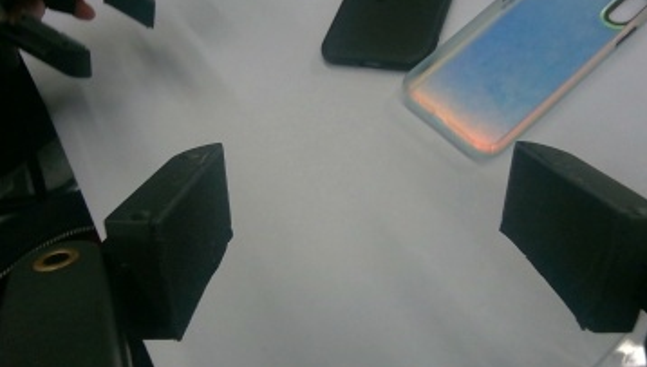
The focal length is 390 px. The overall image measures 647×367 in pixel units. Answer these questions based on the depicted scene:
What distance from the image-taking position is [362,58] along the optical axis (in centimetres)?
25.6

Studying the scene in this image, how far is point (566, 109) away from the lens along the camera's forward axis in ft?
0.663

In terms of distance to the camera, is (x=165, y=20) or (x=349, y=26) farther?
(x=165, y=20)

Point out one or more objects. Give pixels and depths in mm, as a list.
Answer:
- blue phone case (535, 58): 221 mm
- black phone case (400, 8): 260 mm

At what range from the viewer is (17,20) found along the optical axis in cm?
22.6

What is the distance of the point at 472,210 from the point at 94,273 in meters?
0.174

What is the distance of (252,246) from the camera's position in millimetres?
233

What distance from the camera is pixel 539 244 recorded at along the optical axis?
0.290 ft

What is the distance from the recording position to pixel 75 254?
69 mm

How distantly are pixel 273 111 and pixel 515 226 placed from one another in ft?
0.667

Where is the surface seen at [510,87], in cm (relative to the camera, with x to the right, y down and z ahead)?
(10.7, -5.5, 21.9)

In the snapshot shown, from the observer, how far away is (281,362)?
0.654 feet

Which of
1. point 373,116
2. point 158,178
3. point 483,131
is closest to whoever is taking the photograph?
point 158,178

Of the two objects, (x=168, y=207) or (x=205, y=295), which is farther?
(x=205, y=295)

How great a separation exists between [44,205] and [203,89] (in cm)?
15.8

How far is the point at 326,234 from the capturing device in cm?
22.0

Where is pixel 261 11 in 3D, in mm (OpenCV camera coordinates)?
(-52, -143, 325)

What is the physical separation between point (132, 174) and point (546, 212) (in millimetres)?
282
